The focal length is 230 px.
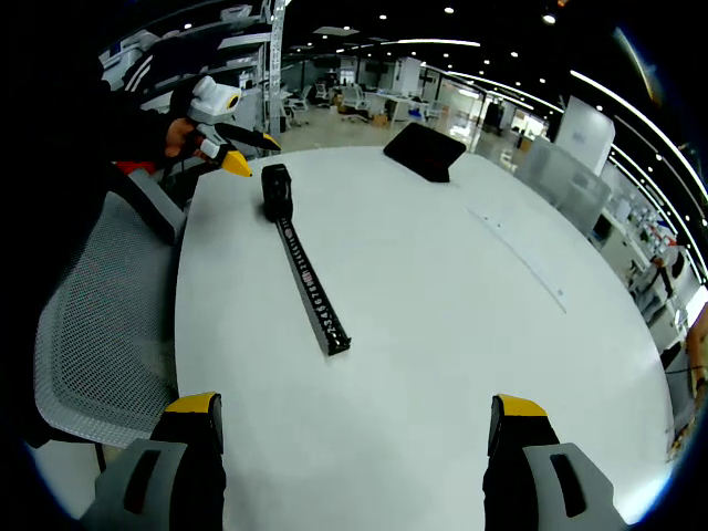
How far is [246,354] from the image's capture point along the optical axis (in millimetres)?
222

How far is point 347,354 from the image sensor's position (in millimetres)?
235

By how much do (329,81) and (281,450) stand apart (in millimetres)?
5871

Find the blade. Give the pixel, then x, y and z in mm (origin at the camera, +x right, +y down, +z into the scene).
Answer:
(308, 282), at (-60, 2, 285)

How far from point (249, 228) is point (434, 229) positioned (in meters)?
0.319

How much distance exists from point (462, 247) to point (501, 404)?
1.068 feet

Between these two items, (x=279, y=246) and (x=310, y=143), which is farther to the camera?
(x=310, y=143)

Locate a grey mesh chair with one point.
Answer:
(100,322)

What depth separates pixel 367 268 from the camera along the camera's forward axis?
31.7 centimetres

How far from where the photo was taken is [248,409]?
0.184m

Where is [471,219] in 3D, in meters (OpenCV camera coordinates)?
(0.238, -0.128, 0.435)

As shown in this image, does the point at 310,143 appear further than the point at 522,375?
Yes

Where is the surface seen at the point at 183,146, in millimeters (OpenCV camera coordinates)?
(-266, -206, 239)

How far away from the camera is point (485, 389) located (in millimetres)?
216

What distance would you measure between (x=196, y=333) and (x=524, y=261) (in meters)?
0.546

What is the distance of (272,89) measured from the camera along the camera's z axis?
2.510 feet

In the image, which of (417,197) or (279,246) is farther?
(417,197)

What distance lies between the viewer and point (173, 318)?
0.259 m

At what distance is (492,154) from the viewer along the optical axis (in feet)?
10.716
